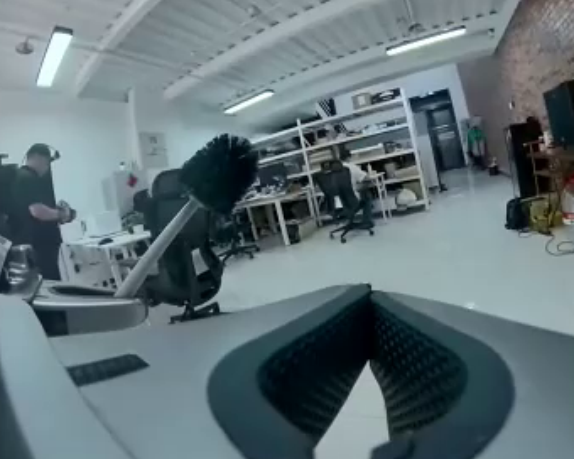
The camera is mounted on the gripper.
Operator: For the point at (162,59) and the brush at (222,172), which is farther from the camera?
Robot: The point at (162,59) sits farther back.
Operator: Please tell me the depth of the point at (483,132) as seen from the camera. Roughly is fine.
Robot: Roughly 4.0 metres from the viewpoint.
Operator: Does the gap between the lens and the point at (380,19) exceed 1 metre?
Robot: Yes.
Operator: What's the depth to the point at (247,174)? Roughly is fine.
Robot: It's about 0.3 metres away.
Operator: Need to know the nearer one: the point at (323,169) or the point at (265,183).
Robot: the point at (323,169)
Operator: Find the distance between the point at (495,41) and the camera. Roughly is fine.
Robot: The point at (495,41) sits about 2.4 metres away.
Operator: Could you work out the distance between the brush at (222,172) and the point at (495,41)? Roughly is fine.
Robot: About 4.9 metres apart.
